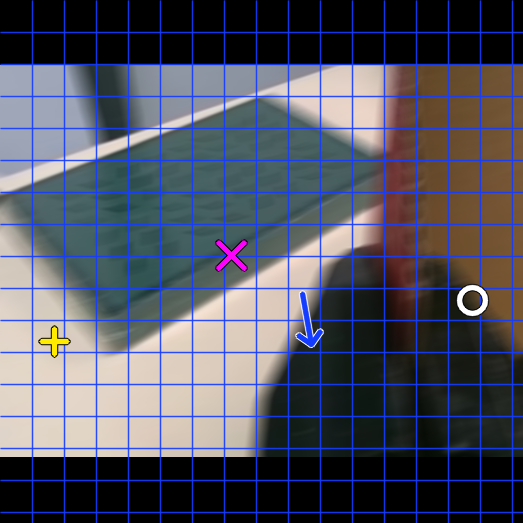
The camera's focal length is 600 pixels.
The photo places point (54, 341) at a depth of 0.369 m.
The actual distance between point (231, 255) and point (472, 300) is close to 0.306 m.
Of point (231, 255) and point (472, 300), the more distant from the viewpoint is point (231, 255).
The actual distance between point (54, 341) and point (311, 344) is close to 0.326 m.
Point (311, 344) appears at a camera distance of 0.070 m.
